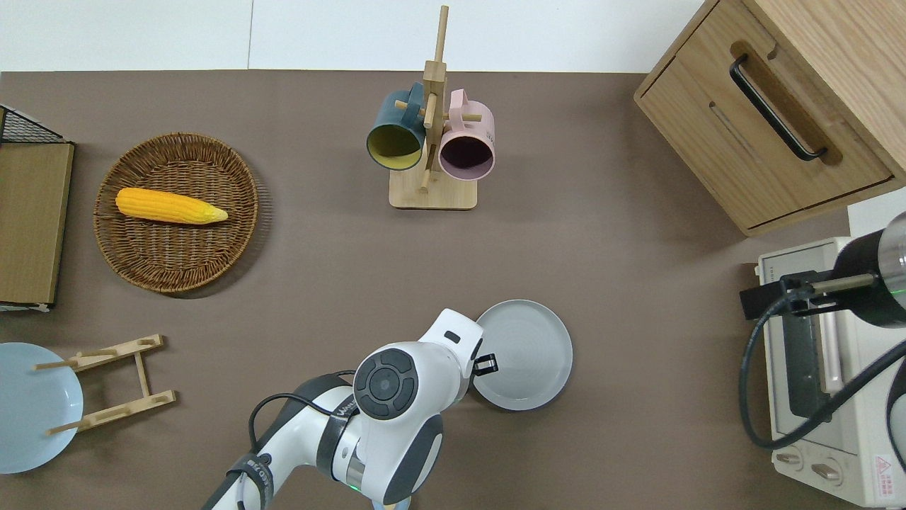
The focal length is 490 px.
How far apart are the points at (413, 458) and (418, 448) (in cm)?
1.2
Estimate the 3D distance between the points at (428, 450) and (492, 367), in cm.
22.8
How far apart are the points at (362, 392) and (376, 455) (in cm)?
7.0
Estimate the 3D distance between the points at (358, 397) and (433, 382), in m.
0.08
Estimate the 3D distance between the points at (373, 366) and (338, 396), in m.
0.09
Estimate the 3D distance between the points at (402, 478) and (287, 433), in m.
0.13
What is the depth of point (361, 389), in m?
0.50
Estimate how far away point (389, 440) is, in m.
0.50
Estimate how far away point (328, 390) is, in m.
0.57
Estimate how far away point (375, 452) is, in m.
0.50
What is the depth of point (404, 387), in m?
0.49
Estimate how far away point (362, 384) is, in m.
0.50
